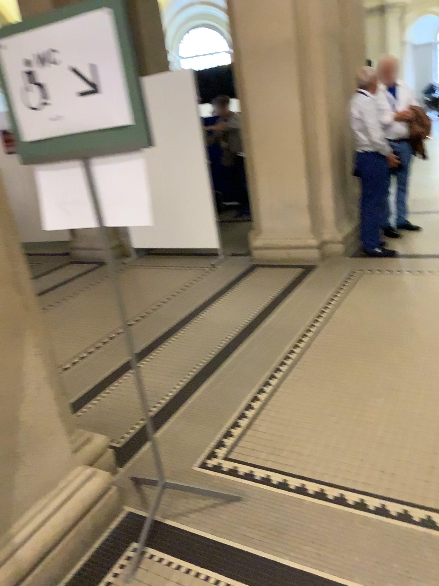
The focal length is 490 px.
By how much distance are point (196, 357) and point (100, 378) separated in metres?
0.63

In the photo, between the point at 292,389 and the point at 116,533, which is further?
the point at 292,389

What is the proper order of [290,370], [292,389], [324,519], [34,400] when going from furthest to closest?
[290,370] → [292,389] → [324,519] → [34,400]

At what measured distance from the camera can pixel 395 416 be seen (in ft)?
7.66

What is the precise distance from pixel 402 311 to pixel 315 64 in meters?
2.40

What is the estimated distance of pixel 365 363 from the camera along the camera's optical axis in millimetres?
2824

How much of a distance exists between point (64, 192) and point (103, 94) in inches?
14.4

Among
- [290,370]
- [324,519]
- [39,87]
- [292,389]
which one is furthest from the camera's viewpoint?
[290,370]

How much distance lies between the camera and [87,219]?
1.61m

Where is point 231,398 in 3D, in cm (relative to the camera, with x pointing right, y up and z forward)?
(6, -59, 270)

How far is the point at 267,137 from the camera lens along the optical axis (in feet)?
14.9

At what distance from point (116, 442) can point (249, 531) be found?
92 centimetres

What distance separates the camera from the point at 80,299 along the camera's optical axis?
4.64m

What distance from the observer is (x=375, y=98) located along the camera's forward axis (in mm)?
4230

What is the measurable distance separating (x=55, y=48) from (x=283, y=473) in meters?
1.80

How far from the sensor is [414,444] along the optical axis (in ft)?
7.00

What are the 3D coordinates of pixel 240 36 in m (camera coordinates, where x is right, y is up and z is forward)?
(0.18, 2.26, 4.33)

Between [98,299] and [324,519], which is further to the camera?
[98,299]

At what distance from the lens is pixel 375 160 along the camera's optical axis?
434cm

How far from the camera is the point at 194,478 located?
2.15 meters

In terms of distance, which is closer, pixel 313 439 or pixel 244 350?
pixel 313 439

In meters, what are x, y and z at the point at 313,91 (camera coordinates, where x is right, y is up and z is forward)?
(0.84, 1.80, 4.40)

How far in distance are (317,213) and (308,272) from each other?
2.19 feet
